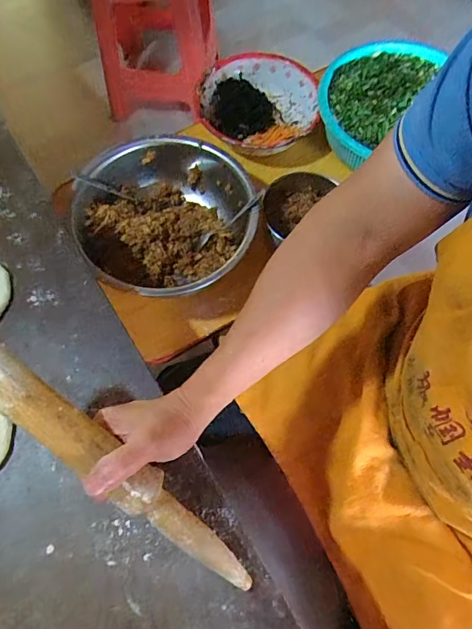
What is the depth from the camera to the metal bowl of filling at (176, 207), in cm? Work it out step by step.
Opposite edges: (71, 216), (258, 216)
Actual span parallel to the image plane ≈ 29.8 cm
Apparent span = 258 - 71 = 187 px
Focal length ≈ 430 px
Depth = focal length * actual span / apparent span = 430 * 29.8 / 187 = 68.5 cm
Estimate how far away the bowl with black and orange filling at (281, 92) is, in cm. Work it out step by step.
Opposite edges: (198, 103), (318, 103)
Actual span parallel to the image plane ≈ 22.6 cm
Apparent span = 318 - 198 = 120 px
Depth = focal length * actual span / apparent span = 430 * 22.6 / 120 = 81.0 cm
